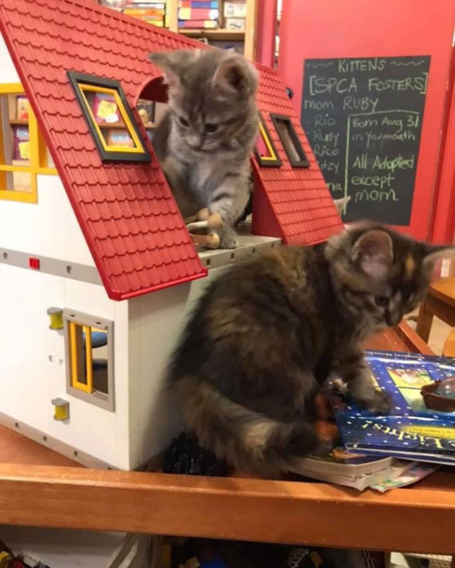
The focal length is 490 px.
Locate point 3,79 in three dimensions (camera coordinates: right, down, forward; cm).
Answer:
(-35, -32, 77)

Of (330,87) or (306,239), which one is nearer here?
(306,239)

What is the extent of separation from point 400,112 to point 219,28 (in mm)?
1075

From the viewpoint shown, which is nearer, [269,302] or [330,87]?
[269,302]

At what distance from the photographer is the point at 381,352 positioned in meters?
1.13

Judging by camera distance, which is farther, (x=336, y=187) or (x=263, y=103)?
(x=336, y=187)

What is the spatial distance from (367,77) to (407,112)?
29 cm

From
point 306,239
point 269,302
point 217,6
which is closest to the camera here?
point 269,302

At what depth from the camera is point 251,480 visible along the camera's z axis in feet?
2.40

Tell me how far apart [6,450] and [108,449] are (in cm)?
21

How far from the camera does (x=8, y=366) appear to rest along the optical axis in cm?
91

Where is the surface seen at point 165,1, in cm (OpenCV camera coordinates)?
(-34, -153, 263)

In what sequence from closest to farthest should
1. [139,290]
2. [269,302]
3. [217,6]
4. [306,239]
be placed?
[139,290] < [269,302] < [306,239] < [217,6]

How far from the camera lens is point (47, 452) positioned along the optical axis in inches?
33.3

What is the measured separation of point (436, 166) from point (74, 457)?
244 cm

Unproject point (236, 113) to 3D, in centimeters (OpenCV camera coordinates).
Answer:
(2, -32, 91)

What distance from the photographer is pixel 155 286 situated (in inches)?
27.5

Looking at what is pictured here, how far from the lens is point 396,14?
98.5 inches

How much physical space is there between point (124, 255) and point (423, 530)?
0.58 meters

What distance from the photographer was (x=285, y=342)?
779 mm

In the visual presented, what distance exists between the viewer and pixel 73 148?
68cm

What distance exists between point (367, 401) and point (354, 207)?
2.08 m

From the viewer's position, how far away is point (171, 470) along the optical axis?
2.57ft
